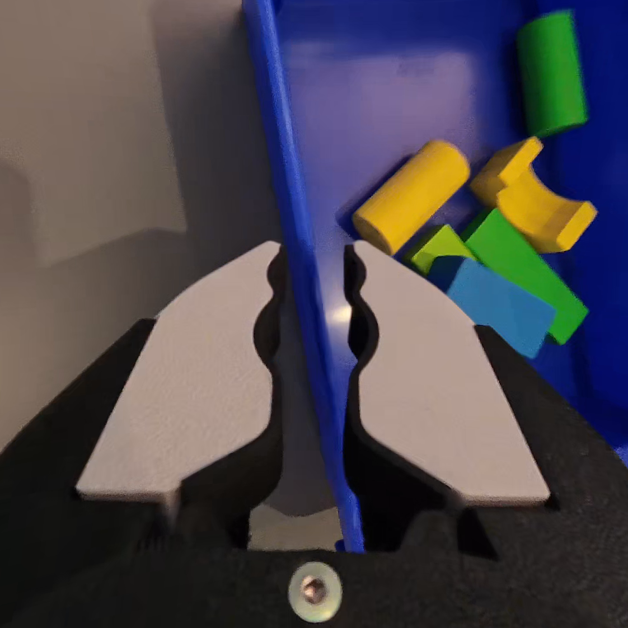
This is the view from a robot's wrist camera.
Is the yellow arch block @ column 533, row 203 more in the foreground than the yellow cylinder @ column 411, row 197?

No

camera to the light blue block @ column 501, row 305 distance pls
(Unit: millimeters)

The depth is 224 millimeters.

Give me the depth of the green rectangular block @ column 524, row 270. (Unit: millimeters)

Around 259 millimeters.

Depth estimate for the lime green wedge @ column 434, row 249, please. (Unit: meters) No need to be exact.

Approximately 0.24 meters.

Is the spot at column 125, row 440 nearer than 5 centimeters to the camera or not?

No

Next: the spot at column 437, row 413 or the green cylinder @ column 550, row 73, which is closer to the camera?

The spot at column 437, row 413, I think.

